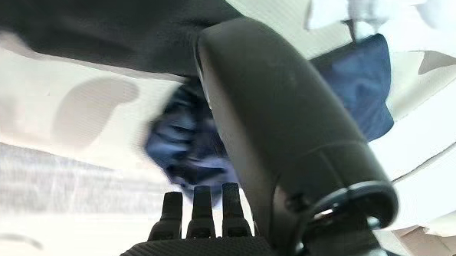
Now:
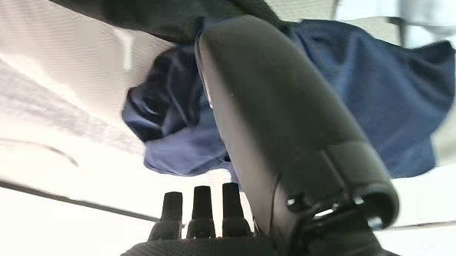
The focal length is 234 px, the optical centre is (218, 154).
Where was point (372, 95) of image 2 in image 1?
[354, 75]
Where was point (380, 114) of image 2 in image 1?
[363, 89]
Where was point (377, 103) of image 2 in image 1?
[359, 81]
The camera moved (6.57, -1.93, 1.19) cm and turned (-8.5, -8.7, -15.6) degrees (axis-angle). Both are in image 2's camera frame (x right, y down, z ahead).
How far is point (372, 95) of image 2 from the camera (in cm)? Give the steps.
In image 1: (354, 75)
Lens distortion: small
Without the rotation = (354, 75) rotated by (8.5, 8.7, 15.6) degrees = (441, 75)
Shift in x = 441 - 372 = 69 px
Pixels from centre = 441 - 218 = 223 px
Depth = (focal length * move right - pixels from centre * move ahead) / shift = (234 * 6.57 - 223 * 1.19) / 69 = (1537.38 - 265.37) / 69 = 1272.01 / 69 = 18.4 cm
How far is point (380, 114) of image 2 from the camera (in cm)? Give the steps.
In image 1: (363, 89)
Lens distortion: small
Without the rotation = (363, 89) rotated by (8.5, 8.7, 15.6) degrees = (446, 94)
Shift in x = 446 - 380 = 66 px
Pixels from centre = 446 - 218 = 228 px
Depth = (focal length * move right - pixels from centre * move ahead) / shift = (234 * 6.57 - 228 * 1.19) / 66 = (1537.38 - 271.32) / 66 = 1266.06 / 66 = 19.2 cm
